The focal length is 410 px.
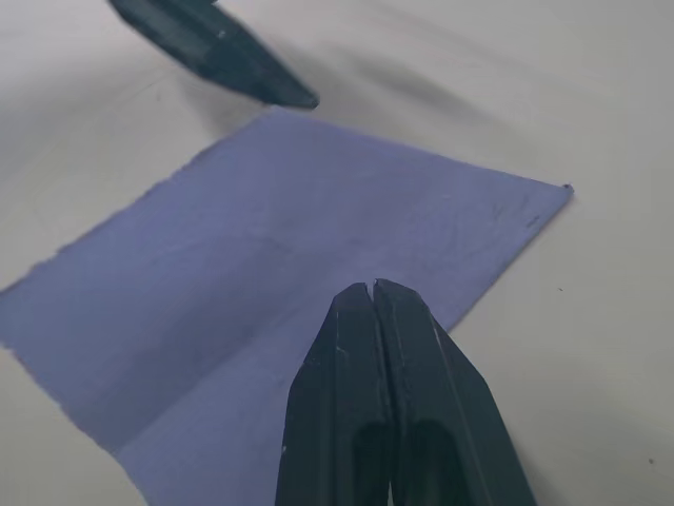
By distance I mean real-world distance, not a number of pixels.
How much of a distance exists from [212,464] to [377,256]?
6.8 centimetres

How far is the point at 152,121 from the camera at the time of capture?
0.660ft

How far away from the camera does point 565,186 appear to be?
132 millimetres

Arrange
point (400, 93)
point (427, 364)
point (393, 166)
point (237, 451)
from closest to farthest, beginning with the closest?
point (427, 364) < point (237, 451) < point (393, 166) < point (400, 93)

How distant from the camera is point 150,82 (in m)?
0.226

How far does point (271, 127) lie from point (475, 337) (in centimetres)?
12.2

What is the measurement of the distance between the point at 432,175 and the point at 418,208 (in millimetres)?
16

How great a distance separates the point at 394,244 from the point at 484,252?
26mm

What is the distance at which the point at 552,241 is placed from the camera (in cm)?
12.1

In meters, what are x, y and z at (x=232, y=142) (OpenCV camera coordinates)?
(-0.045, -0.045, 0.175)

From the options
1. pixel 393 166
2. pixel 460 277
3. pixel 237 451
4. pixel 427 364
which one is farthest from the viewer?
pixel 393 166

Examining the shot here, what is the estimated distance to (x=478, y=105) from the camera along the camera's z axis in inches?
6.46

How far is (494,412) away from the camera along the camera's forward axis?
0.061m

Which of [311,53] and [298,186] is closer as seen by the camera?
[298,186]

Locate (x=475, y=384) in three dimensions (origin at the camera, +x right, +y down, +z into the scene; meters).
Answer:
(0.022, 0.021, 0.064)

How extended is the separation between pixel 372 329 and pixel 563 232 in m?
0.082

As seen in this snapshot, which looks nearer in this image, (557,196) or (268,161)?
(557,196)

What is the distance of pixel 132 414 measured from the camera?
10.2 centimetres

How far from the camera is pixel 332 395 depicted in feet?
0.199

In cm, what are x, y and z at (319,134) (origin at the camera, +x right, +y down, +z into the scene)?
(-0.7, -4.7, 16.7)

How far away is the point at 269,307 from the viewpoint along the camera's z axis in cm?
11.6

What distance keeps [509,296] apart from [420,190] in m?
0.044

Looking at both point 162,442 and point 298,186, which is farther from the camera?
point 298,186
